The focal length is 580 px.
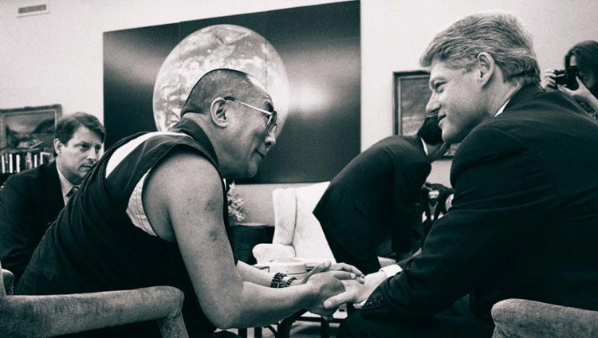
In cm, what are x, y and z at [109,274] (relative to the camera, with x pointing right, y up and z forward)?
(-46, -26, 140)

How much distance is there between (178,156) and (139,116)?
16.4 feet

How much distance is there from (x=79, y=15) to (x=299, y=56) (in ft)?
8.84

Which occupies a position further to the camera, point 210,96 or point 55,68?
point 55,68

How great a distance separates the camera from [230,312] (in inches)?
54.8

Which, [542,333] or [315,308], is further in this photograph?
[315,308]

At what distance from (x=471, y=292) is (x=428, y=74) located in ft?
12.5

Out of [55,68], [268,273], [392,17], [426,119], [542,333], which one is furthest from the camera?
[55,68]

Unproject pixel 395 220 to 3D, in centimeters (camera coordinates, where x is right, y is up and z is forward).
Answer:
(55, -30, 332)

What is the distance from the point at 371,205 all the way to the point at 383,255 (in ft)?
3.27

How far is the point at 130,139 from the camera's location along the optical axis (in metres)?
1.52

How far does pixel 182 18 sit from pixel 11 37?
89.9 inches

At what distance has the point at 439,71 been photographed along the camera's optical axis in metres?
1.70

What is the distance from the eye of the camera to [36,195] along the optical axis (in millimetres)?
2723

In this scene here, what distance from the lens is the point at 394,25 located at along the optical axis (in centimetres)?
536

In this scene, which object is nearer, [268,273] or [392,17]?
[268,273]

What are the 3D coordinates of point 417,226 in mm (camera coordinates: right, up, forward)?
(801, -391, 3904)

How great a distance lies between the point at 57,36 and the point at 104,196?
5857 millimetres

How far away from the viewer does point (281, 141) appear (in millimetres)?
5605

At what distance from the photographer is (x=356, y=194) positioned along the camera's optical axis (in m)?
3.26

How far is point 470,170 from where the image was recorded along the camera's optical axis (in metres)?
1.36

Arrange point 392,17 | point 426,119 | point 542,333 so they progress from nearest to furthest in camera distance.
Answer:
1. point 542,333
2. point 426,119
3. point 392,17

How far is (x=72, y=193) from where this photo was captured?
3027 millimetres
